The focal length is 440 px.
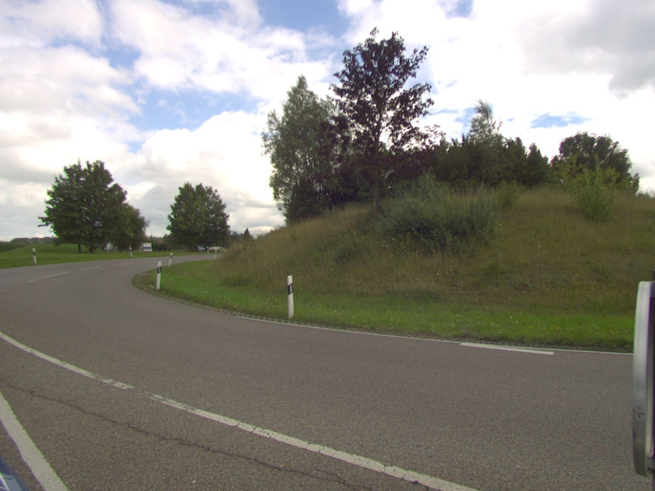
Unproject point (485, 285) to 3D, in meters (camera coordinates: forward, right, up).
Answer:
(13.06, 4.77, -1.17)

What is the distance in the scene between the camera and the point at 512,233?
15.6 meters

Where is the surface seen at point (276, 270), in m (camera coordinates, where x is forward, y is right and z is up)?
(18.35, -2.13, -1.02)

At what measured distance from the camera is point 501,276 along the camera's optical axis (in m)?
13.2

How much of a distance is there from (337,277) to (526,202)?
29.8 ft

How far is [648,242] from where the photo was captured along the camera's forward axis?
1397 centimetres

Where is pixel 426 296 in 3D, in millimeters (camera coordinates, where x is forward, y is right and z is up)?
(12823, 2922, -1476)

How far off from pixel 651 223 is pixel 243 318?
14.5 meters

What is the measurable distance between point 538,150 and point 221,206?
188 ft

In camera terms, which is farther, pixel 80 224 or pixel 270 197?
pixel 80 224

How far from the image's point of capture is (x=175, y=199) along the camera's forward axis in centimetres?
6955

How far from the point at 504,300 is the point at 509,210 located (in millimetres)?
6892

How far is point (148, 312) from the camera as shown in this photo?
1145cm

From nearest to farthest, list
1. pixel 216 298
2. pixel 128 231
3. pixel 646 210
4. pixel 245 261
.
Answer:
pixel 216 298 → pixel 646 210 → pixel 245 261 → pixel 128 231

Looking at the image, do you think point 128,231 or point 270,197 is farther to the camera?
point 128,231

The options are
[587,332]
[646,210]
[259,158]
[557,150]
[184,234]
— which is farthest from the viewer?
[184,234]

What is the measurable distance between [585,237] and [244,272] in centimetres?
1302

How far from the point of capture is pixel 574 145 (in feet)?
140

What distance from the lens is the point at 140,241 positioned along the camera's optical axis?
7565 cm

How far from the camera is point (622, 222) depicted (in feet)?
51.7

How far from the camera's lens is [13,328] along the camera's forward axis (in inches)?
334

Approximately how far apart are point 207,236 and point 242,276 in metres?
57.5

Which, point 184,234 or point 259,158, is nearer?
point 259,158
